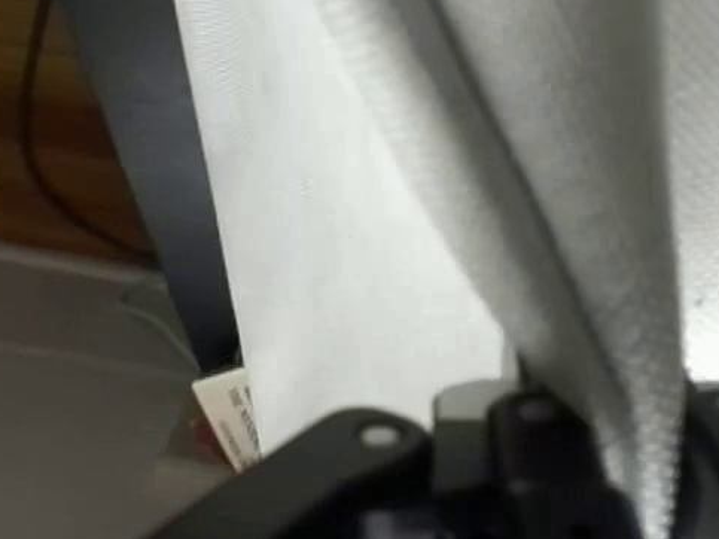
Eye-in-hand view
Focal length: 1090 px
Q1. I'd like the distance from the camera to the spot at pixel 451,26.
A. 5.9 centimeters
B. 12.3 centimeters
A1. B

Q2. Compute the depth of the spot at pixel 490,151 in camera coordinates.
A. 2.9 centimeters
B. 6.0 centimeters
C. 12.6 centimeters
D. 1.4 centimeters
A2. C

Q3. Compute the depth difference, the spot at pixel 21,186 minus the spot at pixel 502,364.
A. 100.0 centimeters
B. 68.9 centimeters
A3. A

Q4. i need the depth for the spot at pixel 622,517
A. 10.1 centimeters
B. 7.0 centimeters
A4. A

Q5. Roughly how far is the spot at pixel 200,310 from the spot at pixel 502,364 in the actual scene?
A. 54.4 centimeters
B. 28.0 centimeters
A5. A

